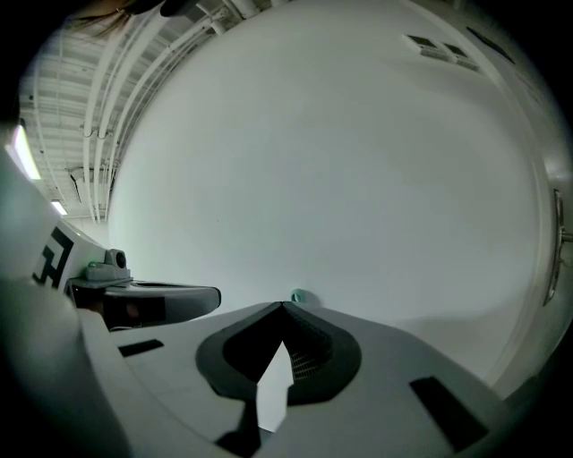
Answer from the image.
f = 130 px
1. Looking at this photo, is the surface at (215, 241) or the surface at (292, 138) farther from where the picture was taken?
The surface at (215, 241).
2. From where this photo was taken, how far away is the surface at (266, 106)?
Roughly 203 millimetres.
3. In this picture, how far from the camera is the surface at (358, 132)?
Roughly 155 millimetres.
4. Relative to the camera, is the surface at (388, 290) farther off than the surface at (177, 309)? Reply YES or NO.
YES.
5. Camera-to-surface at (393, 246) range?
Roughly 149 millimetres.
